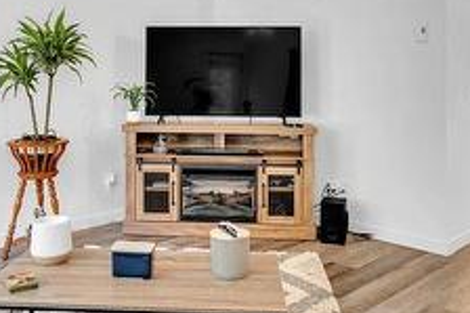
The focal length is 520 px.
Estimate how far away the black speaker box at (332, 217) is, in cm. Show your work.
Edges: (335, 196), (331, 244)
Actual size: about 34.1 cm
Size in pixels = sqrt((335 - 331)^2 + (244 - 196)^2) = 48 px
Distance = focal length * actual size / size in pixels = 520 * 34.1 / 48 = 369.4 cm
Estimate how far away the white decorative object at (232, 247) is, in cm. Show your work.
Edges: (229, 222), (229, 280)
Actual size: about 20.2 cm
Size in pixels = 280 - 222 = 58 px
Distance = focal length * actual size / size in pixels = 520 * 20.2 / 58 = 181.1 cm
